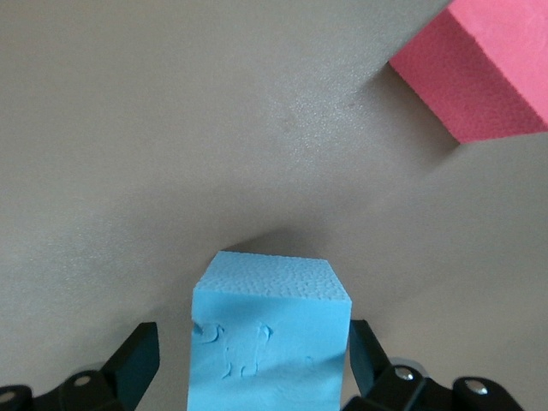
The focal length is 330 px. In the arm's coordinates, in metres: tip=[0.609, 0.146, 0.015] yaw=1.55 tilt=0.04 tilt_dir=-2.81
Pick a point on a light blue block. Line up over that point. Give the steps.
Light blue block: at (271, 314)
Going straight down, the gripper lands at: (254, 327)
Gap right in the picture ~ 0.009 m
Gap up in the picture ~ 0.023 m
Picture right, in the arm's axes = (cos(yaw), sin(yaw)) = (cos(1.55), sin(1.55)) = (0.021, 1.000)
Picture up, in the arm's axes = (-sin(yaw), cos(yaw)) = (-1.000, 0.021)
Move = gap right * picture right + gap up * picture up = 0.009 * (0.021, 1.000) + 0.023 * (-1.000, 0.021) = (-0.023, 0.009) m
New position = tip + move = (0.609, 0.146) + (-0.023, 0.009) = (0.586, 0.155) m
Distance to move = sqrt((-0.023)**2 + 0.009**2) = 0.025 m
Lined up before the move (within 0.02 m)? 0.025 >= 0.02, so no
